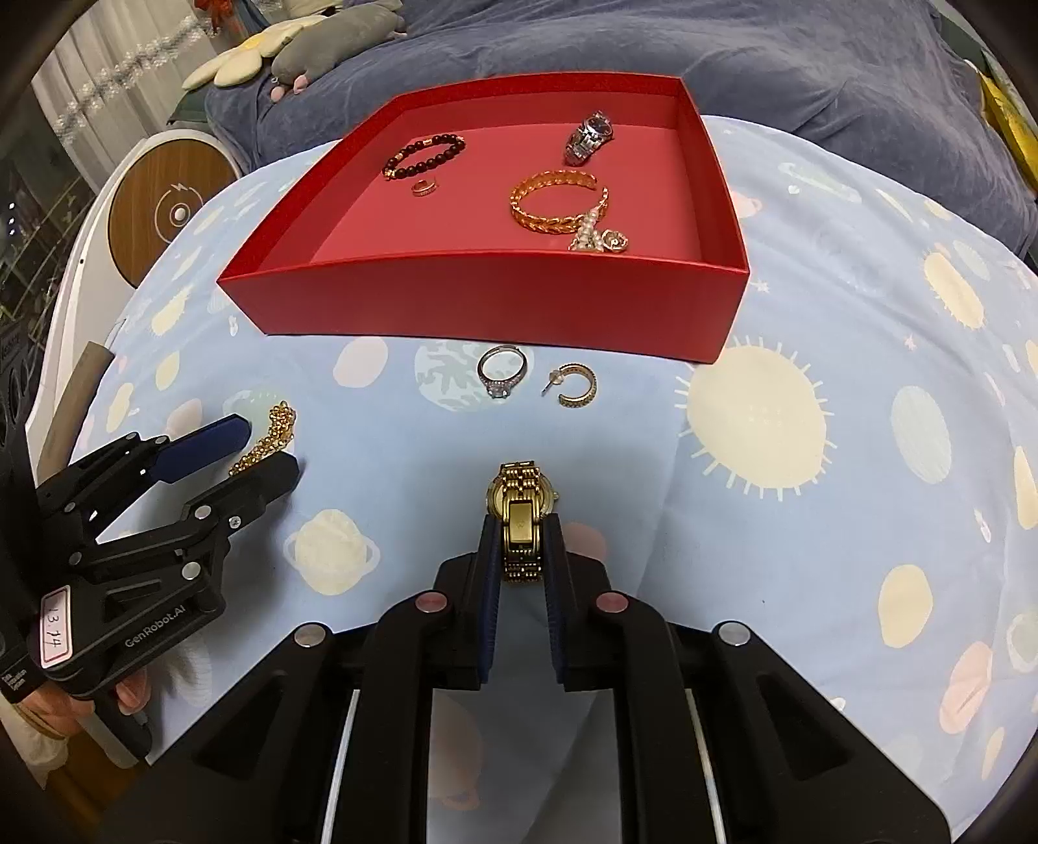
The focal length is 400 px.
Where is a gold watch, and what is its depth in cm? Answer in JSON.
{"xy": [520, 496], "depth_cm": 12.7}
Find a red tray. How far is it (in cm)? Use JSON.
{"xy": [650, 300], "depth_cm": 12.4}
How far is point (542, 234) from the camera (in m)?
0.195
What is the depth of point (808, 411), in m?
0.129
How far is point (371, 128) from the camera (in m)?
0.239
